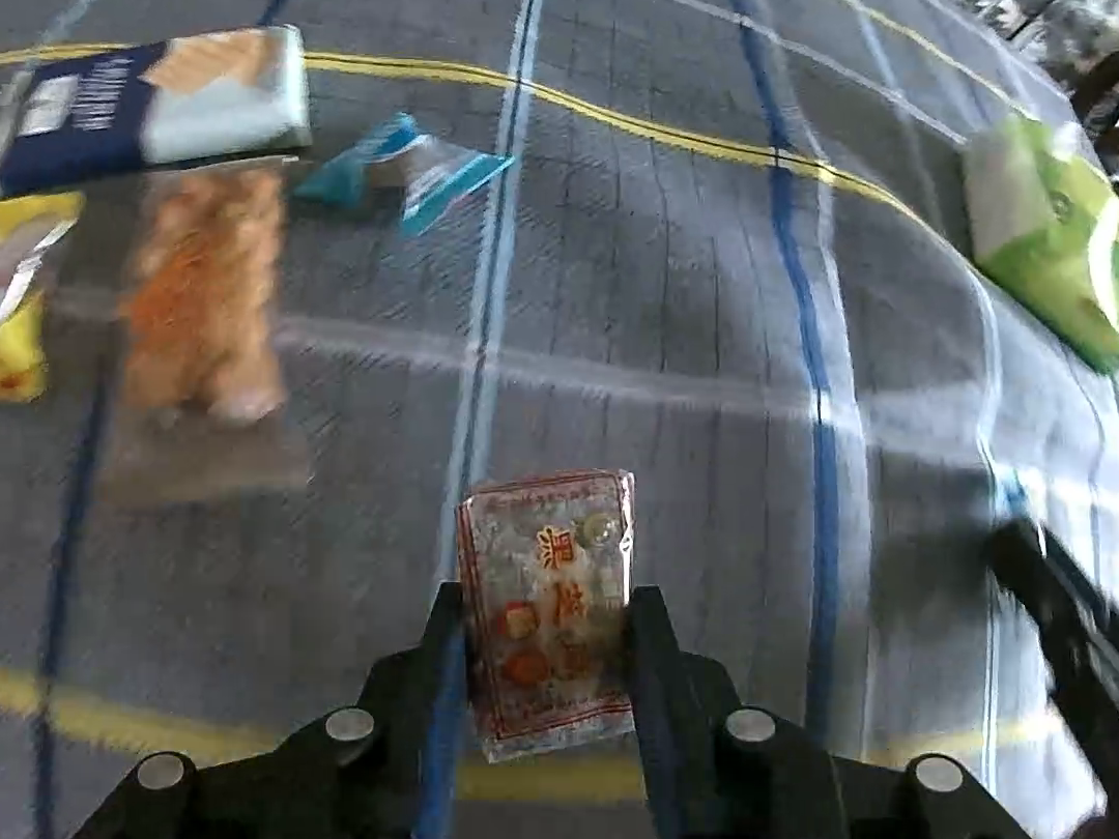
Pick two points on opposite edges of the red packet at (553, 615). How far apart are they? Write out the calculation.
Physical size ≈ 2.7 cm
Endpoints: (470, 620), (622, 611)
Apparent size = √((622 − 470)² + (620 − 611)²) = 152 px
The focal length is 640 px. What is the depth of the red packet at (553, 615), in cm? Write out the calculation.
Distance from the camera = focal length × physical size / apparent size = 640 × 2.7 / 152 = 11.4 cm
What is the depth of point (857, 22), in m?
0.310
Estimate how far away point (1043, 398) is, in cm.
23.6
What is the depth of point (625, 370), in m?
0.184
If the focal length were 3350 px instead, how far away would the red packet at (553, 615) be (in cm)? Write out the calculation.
Distance from the camera = focal length × physical size / apparent size = 3350 × 2.7 / 152 = 59.5 cm
